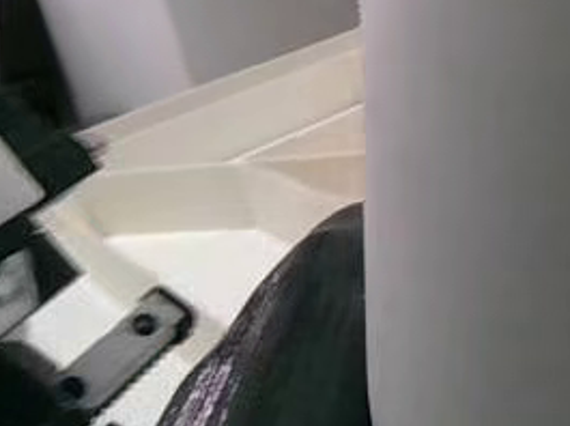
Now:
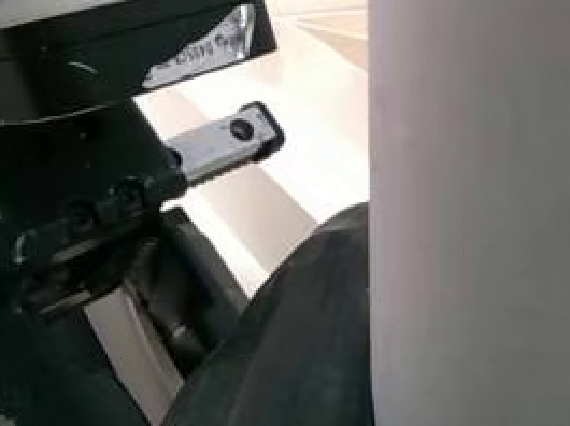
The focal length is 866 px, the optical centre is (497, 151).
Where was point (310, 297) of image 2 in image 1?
on the gripper
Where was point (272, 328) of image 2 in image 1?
on the gripper
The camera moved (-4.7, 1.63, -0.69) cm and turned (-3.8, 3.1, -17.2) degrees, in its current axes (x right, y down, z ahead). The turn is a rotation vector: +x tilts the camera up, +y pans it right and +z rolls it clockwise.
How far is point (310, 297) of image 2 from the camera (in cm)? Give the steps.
In image 1: it moves with the camera, so can't triangulate
Depth by eye ≈ 6.7 cm
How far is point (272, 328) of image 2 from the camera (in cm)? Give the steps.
In image 1: it moves with the camera, so can't triangulate
Depth by eye ≈ 6.4 cm
